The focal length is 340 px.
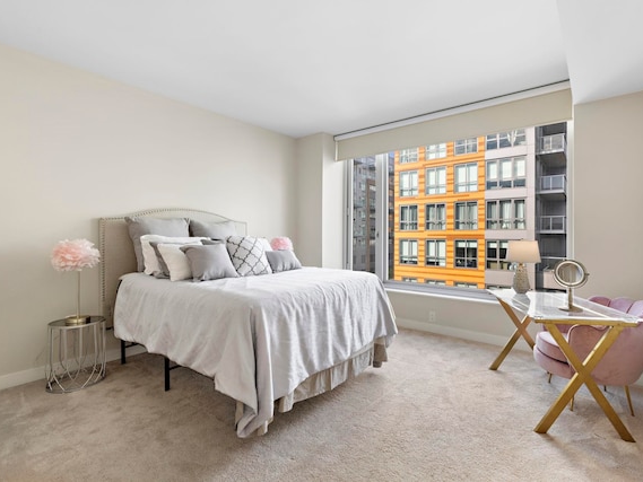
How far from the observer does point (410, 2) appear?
1.98 m

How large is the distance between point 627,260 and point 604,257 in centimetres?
15

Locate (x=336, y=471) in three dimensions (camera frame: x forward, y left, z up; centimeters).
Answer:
(160, -7, -109)

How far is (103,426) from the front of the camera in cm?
203

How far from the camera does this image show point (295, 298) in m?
2.07

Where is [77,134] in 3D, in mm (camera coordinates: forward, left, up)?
(2899, 2034, 887)

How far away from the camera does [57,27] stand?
2350 millimetres

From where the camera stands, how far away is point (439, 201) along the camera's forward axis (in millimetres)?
4094

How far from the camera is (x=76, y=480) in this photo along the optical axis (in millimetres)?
1583

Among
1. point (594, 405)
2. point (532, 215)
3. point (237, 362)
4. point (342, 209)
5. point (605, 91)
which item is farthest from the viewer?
point (342, 209)

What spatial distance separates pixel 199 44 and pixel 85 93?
121 centimetres

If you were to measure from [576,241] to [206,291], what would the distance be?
2.96 metres

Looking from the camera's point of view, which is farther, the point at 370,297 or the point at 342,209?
the point at 342,209

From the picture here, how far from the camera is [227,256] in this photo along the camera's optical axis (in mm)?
2801

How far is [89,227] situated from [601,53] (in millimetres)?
3992

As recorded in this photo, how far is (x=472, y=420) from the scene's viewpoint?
201cm

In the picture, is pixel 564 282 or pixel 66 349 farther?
pixel 66 349

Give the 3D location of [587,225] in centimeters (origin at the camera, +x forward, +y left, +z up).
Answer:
(271, -220, 13)

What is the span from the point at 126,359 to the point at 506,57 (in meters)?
4.06

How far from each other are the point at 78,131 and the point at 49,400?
2080 mm

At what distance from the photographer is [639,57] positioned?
2057mm

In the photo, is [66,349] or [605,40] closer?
[605,40]

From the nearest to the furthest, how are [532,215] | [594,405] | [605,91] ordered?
[594,405] → [605,91] → [532,215]
